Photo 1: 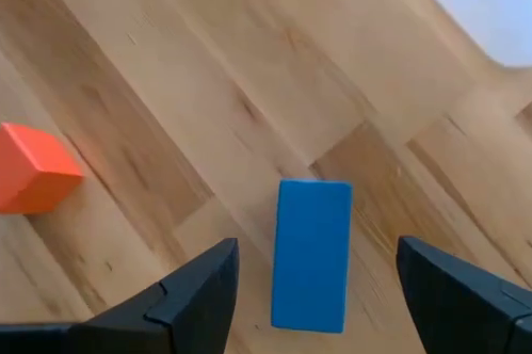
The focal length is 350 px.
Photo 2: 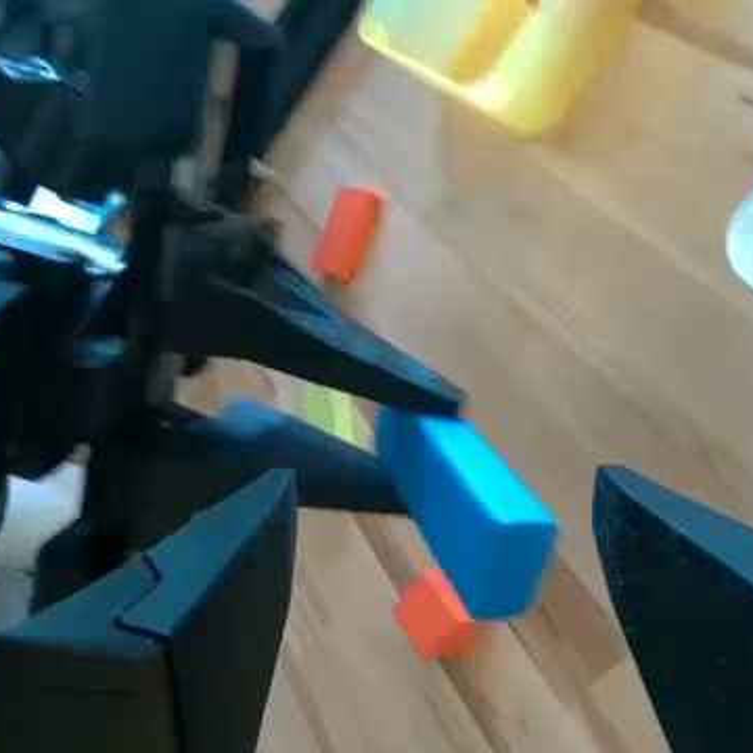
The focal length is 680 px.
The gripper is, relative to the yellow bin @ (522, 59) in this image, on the left.
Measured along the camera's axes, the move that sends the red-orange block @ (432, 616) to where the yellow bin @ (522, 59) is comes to 1.8 inches right, 10.7 inches up and 0.5 inches forward.
